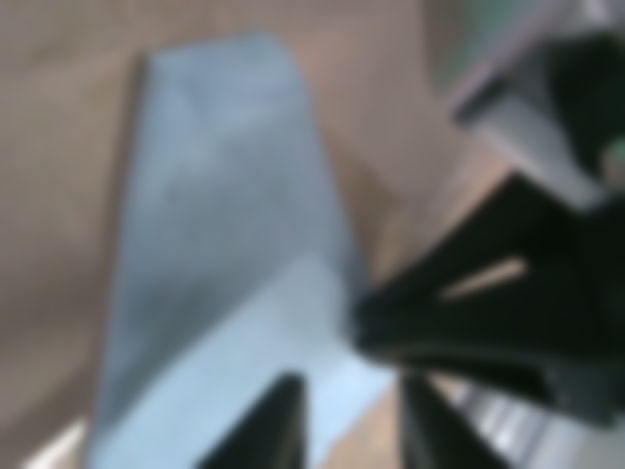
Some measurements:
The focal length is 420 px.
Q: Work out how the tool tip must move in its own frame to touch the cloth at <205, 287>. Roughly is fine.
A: left: 40 mm, up: 11 mm, forward: 28 mm
